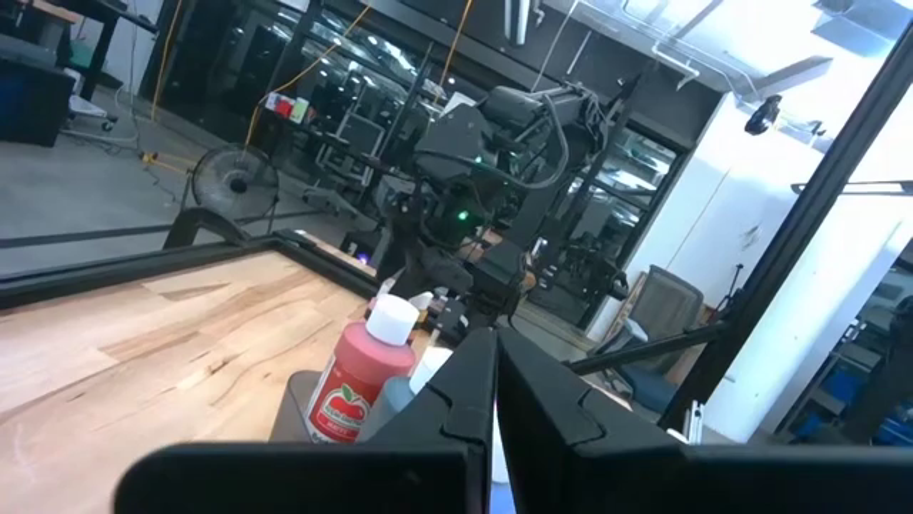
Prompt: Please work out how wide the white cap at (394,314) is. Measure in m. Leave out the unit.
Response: 0.025

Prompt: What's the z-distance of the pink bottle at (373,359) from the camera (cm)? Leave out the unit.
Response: 26.2

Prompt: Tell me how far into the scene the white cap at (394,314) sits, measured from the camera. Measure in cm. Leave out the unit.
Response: 27.4

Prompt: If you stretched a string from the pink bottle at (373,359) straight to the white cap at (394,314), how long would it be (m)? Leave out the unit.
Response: 0.029

